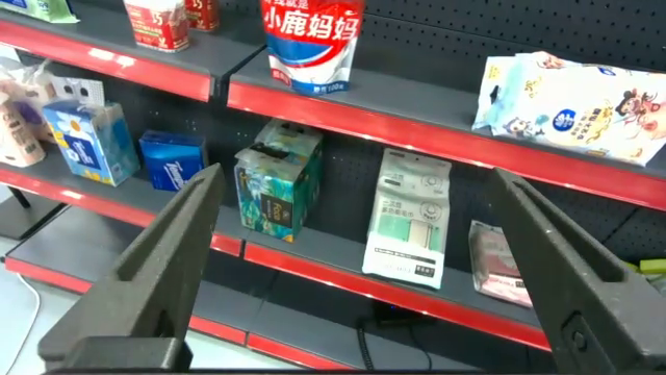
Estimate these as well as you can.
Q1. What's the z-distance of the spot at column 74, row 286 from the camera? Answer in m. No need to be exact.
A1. 1.35 m

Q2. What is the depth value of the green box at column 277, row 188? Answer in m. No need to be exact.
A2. 0.72 m

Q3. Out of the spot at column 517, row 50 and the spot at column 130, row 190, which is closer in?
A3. the spot at column 517, row 50

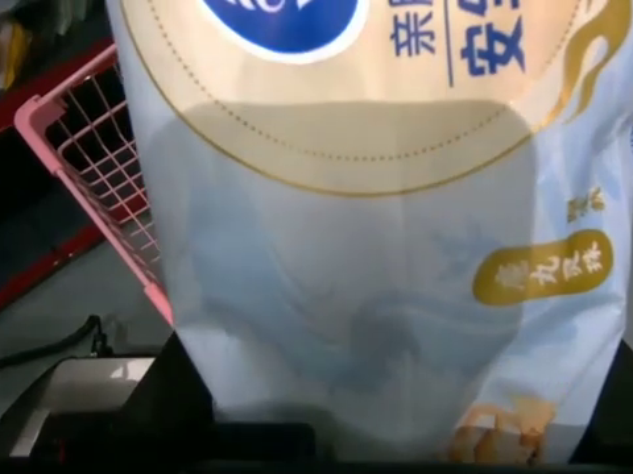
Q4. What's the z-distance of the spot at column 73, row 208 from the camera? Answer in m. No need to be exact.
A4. 1.07 m

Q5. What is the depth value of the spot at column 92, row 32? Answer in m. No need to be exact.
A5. 0.73 m

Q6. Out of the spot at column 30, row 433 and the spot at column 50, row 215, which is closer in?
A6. the spot at column 30, row 433

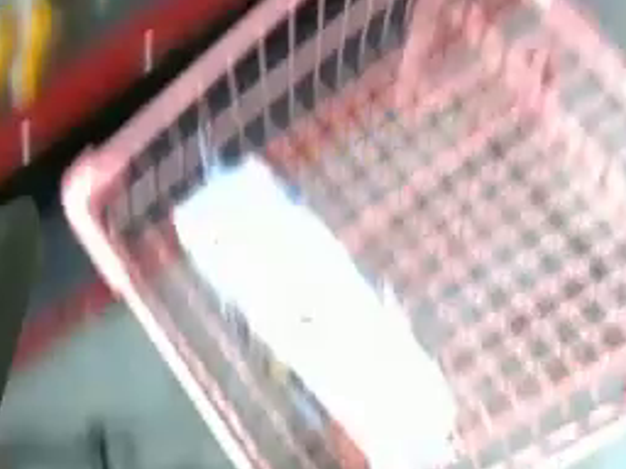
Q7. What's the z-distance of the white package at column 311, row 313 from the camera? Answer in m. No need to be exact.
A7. 0.54 m

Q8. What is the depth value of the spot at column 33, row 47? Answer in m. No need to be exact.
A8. 0.77 m

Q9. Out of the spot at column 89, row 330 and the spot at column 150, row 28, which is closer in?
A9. the spot at column 150, row 28

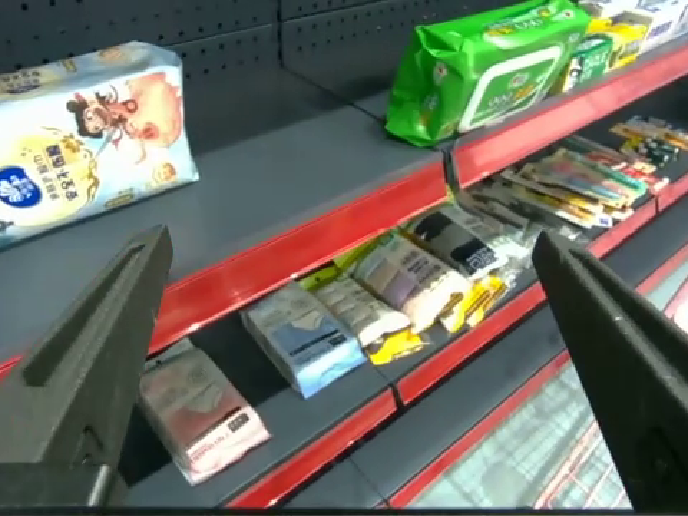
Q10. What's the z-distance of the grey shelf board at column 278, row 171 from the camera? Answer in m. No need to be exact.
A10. 0.44 m

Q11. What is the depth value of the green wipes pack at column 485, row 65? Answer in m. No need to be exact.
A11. 0.42 m

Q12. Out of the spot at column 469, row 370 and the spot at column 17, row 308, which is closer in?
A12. the spot at column 17, row 308

